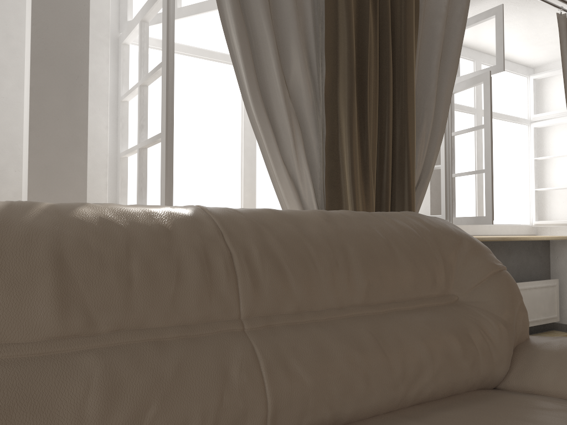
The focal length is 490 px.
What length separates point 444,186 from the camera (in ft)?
8.87

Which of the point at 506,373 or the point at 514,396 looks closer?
the point at 514,396

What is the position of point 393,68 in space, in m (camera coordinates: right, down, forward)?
(0.49, -0.64, 2.19)

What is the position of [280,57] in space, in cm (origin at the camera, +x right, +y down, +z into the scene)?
(-1, -62, 198)

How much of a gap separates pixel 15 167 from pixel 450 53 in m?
2.10

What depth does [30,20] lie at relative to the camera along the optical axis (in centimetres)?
180

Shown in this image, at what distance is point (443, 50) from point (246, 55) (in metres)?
1.19

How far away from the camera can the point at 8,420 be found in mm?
642

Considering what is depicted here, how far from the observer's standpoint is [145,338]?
0.81m

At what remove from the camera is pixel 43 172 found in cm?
178

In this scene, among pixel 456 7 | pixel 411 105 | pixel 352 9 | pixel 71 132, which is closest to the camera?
pixel 71 132

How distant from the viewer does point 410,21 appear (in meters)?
2.19

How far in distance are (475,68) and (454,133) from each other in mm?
1088

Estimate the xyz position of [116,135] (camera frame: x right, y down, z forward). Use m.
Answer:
(-0.82, -0.37, 2.39)

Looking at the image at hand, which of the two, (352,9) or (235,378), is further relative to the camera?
(352,9)

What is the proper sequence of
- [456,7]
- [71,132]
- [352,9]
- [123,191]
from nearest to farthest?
[71,132] < [352,9] < [123,191] < [456,7]

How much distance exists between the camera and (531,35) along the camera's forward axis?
366 centimetres

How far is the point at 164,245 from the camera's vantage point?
0.91 meters

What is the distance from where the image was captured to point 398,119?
217 cm

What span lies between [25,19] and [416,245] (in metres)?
1.89

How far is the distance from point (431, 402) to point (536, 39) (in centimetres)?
353

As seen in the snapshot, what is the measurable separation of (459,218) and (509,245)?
108 centimetres

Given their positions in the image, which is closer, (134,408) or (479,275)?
(134,408)
